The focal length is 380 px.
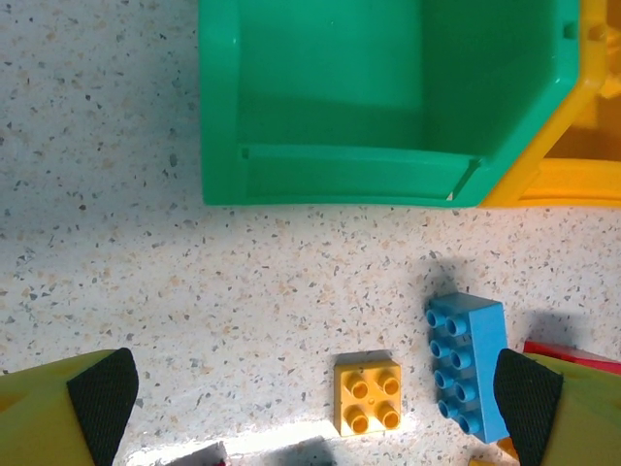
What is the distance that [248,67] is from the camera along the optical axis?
0.17 meters

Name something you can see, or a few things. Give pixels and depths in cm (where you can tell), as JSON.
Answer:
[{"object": "green bin", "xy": [388, 97], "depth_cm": 18.9}, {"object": "yellow square lego", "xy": [369, 393], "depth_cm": 17.9}, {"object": "blue long lego", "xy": [468, 364], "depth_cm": 17.3}, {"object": "red lego", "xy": [572, 354]}]

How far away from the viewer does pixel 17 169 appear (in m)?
0.15

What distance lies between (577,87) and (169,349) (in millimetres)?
185

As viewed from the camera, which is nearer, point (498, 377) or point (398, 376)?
point (498, 377)

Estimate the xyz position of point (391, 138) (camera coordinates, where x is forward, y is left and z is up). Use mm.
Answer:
(190, -41, 47)

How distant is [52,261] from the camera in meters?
0.15

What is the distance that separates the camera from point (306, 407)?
0.593 feet

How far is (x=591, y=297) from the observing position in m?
0.23

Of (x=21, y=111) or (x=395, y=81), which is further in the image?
(x=395, y=81)

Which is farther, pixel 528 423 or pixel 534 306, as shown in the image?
pixel 534 306

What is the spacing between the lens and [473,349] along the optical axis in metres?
0.17

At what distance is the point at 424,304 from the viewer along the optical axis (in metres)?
0.20

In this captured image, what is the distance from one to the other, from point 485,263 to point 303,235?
0.11 metres

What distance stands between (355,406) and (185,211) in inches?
4.71

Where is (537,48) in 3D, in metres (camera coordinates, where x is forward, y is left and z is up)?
(0.130, -0.079, 0.064)

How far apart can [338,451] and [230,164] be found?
0.490 feet

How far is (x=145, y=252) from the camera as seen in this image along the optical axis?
16.1cm
